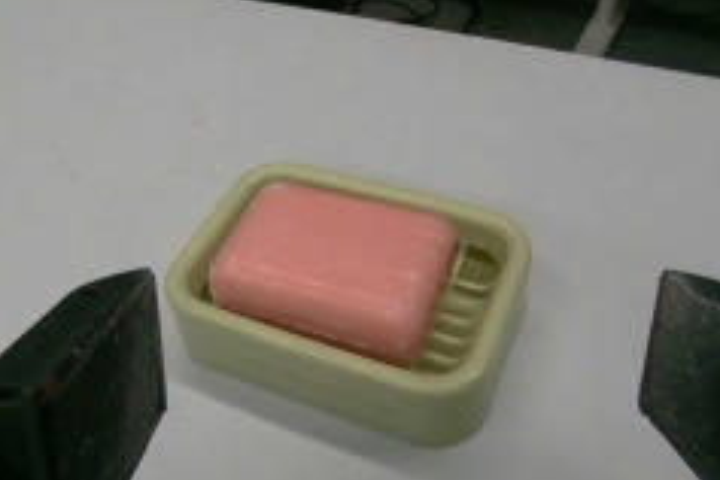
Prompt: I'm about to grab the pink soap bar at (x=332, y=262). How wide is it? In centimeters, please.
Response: Approx. 7.4 centimeters

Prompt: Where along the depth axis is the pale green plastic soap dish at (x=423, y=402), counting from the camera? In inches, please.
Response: Approx. 8.1 inches

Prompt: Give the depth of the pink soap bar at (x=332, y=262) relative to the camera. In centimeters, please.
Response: Approx. 22.3 centimeters

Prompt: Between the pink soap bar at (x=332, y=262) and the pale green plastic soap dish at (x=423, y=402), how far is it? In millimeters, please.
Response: Approx. 55 millimeters

